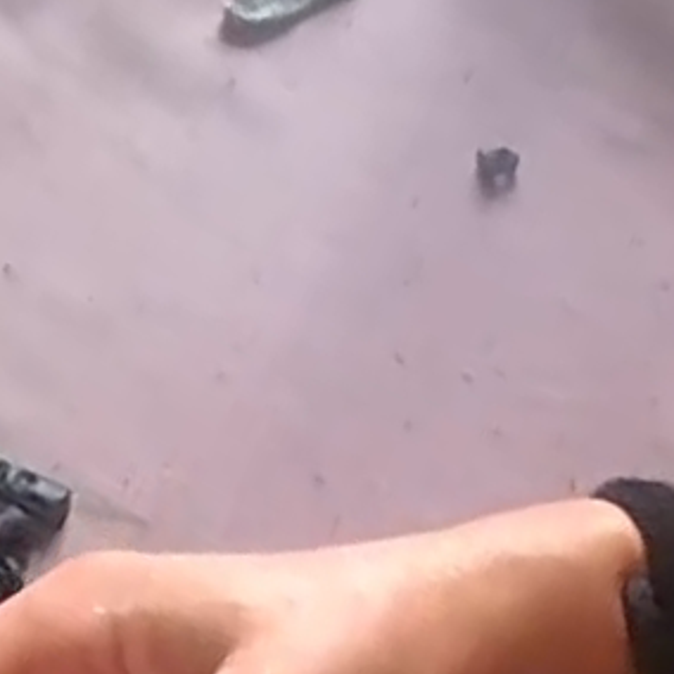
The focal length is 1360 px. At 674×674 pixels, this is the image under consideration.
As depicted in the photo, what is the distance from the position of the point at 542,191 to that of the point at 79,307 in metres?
0.169

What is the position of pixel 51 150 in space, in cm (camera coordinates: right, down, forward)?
(-10.9, -7.1, 51.0)

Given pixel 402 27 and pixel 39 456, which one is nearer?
pixel 39 456

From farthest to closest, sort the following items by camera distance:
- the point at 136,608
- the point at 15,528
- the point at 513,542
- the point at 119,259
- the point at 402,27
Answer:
the point at 402,27, the point at 119,259, the point at 15,528, the point at 513,542, the point at 136,608

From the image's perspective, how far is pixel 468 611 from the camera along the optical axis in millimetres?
291

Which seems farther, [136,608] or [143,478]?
[143,478]

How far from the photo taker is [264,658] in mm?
270

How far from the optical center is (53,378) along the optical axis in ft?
1.447

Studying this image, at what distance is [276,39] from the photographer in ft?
1.765

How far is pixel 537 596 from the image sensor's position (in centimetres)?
29.8

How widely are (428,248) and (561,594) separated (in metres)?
0.199

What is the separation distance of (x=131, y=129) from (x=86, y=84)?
33mm

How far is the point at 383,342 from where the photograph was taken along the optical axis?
17.95 inches

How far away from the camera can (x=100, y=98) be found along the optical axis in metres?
0.522

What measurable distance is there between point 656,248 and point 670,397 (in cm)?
6.0

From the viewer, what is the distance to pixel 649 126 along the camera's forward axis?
502 millimetres

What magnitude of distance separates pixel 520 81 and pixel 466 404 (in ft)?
0.480

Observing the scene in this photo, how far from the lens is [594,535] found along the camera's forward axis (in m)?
0.312

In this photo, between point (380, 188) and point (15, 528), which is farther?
point (380, 188)

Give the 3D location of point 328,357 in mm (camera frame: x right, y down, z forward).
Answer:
(-3, 7, 452)

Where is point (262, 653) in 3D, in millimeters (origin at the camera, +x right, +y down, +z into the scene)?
(-15, 62, 271)

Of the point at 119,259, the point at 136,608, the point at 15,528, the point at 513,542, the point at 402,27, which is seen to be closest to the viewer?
the point at 136,608

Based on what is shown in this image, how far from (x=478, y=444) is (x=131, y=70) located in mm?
214
